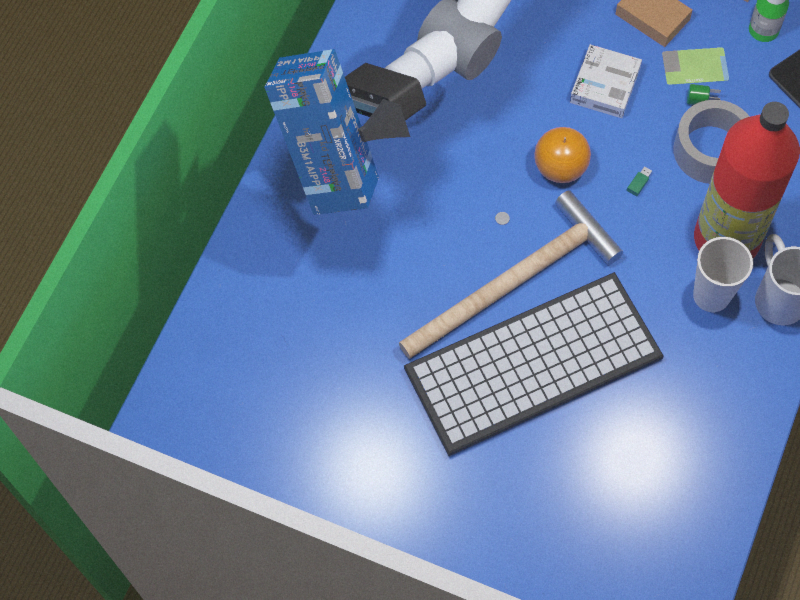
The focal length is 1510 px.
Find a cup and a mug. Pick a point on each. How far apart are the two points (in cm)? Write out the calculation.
Cup: pixel (721, 268), depth: about 192.6 cm
Mug: pixel (788, 276), depth: about 194.0 cm
Gap in the image plane: about 8.9 cm
Depth gap = 194.0 - 192.6 = 1.4 cm
Distance = sqrt(gap in the image plane^2 + depth gap^2) = sqrt(8.9^2 + 1.4^2) = 9.0 cm
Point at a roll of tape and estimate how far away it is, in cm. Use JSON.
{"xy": [696, 120], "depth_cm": 202.4}
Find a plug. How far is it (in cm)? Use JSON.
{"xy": [639, 181], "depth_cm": 200.8}
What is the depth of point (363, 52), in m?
2.114
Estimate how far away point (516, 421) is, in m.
1.871
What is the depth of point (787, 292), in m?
1.846
